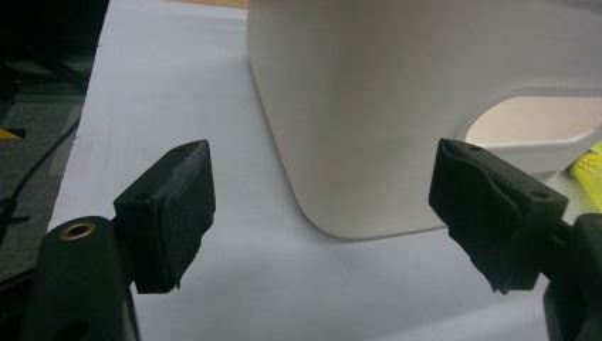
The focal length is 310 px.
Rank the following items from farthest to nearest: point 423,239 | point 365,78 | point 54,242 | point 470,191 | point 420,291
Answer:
1. point 423,239
2. point 420,291
3. point 365,78
4. point 470,191
5. point 54,242

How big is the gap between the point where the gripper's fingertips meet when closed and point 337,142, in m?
0.03

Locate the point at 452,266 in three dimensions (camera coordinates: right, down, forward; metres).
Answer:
(0.094, 0.060, 0.192)

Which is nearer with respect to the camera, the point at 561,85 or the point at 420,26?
the point at 420,26

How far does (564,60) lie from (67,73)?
141.7 centimetres

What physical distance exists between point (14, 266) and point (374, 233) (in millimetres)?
940

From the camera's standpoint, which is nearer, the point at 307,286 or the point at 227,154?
the point at 307,286

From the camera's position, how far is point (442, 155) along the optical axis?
0.10 meters

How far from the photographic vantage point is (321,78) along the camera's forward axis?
0.13 metres

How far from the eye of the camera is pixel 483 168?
8.1cm

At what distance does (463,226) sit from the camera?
8.8cm

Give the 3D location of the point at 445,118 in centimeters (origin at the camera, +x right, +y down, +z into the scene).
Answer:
(5.5, -2.0, 11.7)

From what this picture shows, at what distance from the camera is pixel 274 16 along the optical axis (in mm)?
197

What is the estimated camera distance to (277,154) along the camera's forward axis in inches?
8.98

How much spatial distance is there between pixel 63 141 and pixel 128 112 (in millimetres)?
1044

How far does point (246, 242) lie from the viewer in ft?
0.57

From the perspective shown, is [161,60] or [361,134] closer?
[361,134]

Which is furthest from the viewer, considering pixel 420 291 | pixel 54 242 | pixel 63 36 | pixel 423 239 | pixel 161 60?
pixel 63 36

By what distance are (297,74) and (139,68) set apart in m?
0.18

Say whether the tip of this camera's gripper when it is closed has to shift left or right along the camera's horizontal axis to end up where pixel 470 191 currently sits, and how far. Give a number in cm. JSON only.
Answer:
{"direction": "right", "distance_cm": 4.2}

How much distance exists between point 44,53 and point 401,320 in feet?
4.58

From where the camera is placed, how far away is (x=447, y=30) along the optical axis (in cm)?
9.1

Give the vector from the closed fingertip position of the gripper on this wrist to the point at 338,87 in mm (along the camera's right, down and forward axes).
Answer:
(10, -28, 12)

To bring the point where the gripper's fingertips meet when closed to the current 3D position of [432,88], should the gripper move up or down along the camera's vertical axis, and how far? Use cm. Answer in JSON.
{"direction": "up", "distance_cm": 2.4}

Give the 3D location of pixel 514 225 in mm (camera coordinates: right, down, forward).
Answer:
(50, 13, 71)

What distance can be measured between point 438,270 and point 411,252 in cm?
1.9

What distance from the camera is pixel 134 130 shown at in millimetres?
216
